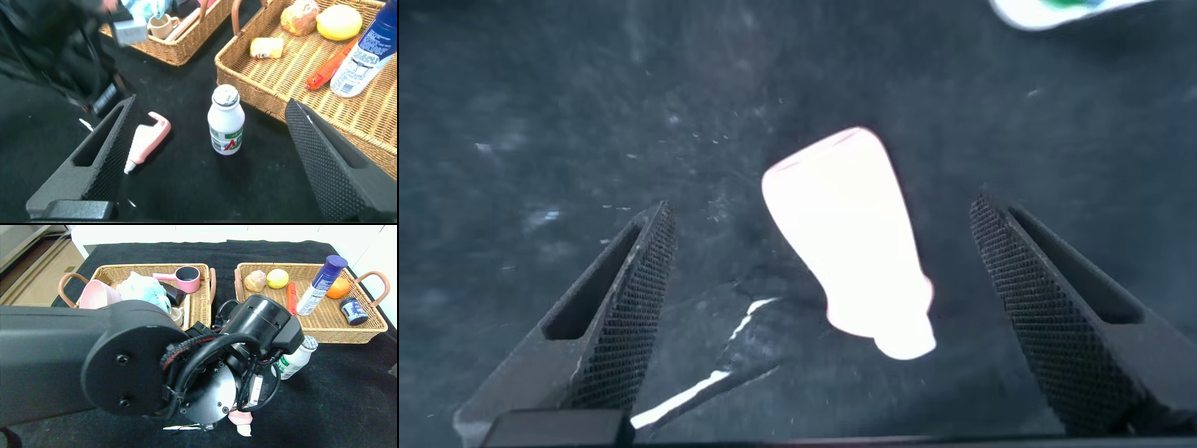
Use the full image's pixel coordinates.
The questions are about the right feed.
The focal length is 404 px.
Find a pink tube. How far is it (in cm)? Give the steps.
Location: (850, 242)
Endpoints: (816, 275), (911, 228)
Size in the image = sqrt((911 - 816)**2 + (275 - 228)**2) = 106 px
Physical size ~ 4.8 cm
Distance = focal length * physical size / size in the image = 404 * 4.8 / 106 = 18.3 cm
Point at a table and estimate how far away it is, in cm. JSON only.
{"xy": [549, 113], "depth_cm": 16.2}
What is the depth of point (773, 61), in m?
0.172
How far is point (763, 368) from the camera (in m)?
0.210
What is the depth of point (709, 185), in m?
0.181
